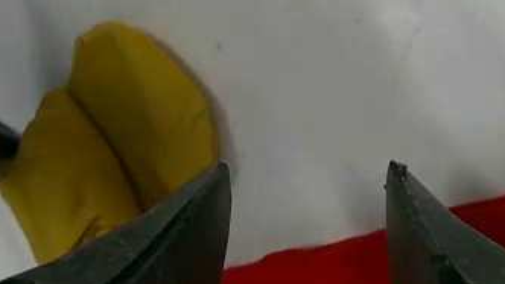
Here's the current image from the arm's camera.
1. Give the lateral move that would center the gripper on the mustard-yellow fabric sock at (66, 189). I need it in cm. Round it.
9 to the left
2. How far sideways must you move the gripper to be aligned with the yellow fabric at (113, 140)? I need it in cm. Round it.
8 to the left
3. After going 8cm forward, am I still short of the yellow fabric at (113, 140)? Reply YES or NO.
NO
